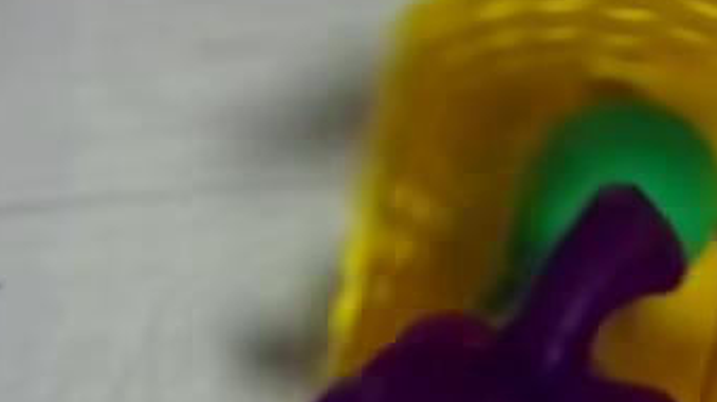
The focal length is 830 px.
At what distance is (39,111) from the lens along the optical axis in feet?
1.073

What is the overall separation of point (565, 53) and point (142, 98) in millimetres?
164

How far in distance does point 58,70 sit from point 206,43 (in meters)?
0.067

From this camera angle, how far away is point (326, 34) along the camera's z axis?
1.020ft

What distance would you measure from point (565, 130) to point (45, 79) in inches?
8.51

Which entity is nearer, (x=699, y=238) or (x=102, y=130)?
(x=699, y=238)

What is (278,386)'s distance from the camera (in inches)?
11.73

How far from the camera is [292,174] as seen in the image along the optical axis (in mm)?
306

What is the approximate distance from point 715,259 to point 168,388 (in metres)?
0.210

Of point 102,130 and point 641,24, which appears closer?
point 641,24

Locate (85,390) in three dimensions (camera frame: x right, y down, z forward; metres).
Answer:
(-0.111, 0.072, 0.310)

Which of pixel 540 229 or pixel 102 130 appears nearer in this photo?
pixel 540 229

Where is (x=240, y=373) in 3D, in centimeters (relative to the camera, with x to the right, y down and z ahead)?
(-4.5, 6.3, 30.1)

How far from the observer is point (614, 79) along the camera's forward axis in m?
0.270

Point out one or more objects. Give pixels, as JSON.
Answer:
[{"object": "green toy fruit", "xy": [633, 166]}]

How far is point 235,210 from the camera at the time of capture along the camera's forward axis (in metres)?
0.308

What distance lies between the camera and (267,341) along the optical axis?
0.985 feet

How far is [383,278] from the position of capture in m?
0.215
